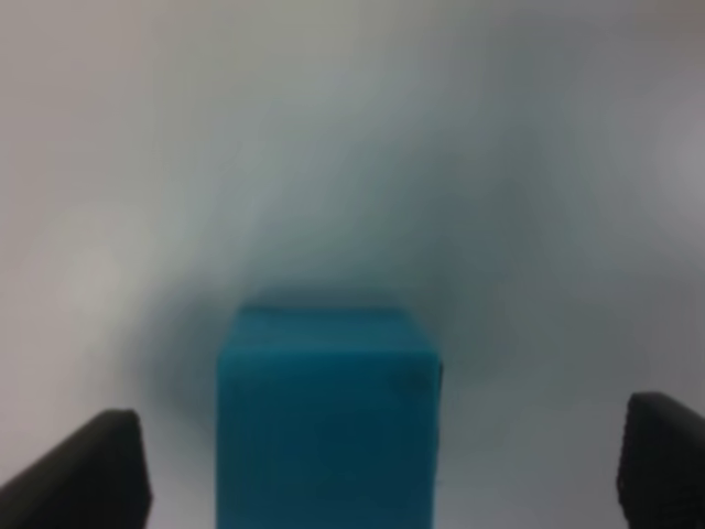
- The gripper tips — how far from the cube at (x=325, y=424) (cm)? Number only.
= 1.0
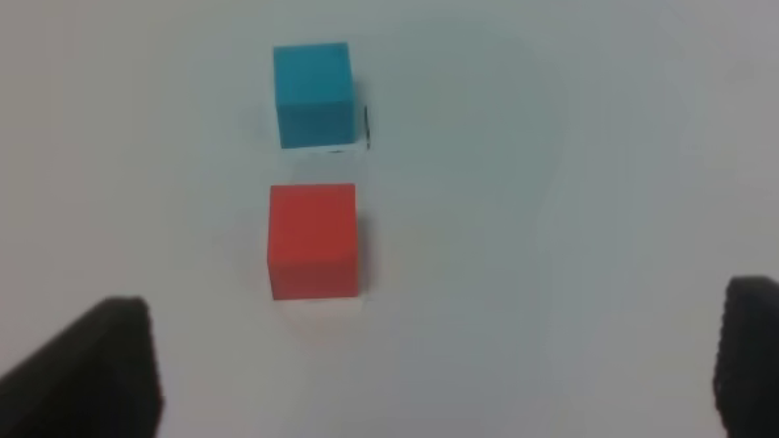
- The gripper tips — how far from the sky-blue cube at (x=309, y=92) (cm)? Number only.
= 28.9
